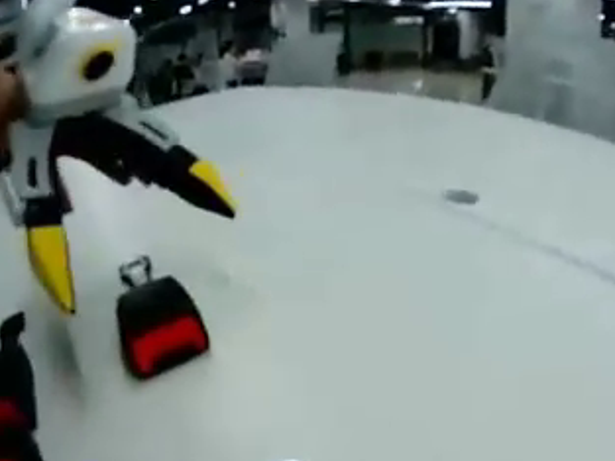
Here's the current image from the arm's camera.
1. Is pixel (441,332) less than 0.1 m out from the lens?
no
2. In terms of distance to the camera, which is greater: pixel (262,181) or pixel (226,53)?
pixel (226,53)
3. how far apart pixel (441,332) and pixel (525,271)
Round it.
around 0.10 m
4. Camera distance of pixel (525,271)? Round it.
around 0.28 m
5. Estimate the real-world distance between pixel (226,53) and pixel (278,8). Round it.
around 1.05 m
6. What's the z-distance of pixel (321,297) from the camera? Round it.
around 0.27 m
7. What's the z-distance of pixel (278,8) from the camera? Round it.
around 5.84 m
